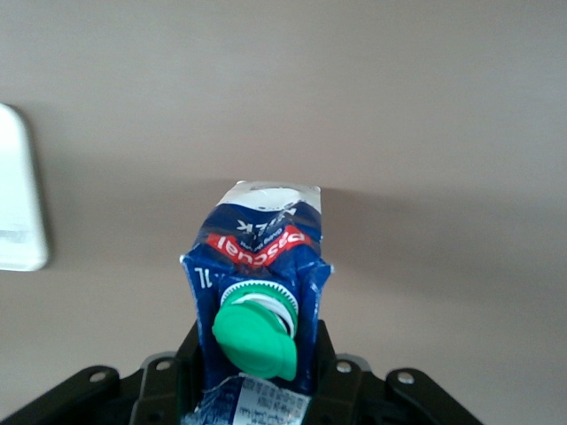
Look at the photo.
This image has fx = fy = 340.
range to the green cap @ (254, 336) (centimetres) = 11.9
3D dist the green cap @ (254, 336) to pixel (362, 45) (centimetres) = 33.2
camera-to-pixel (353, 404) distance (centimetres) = 9.3
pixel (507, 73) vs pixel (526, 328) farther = pixel (526, 328)
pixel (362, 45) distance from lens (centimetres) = 35.3
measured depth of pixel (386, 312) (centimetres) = 43.2
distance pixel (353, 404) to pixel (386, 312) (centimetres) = 36.3
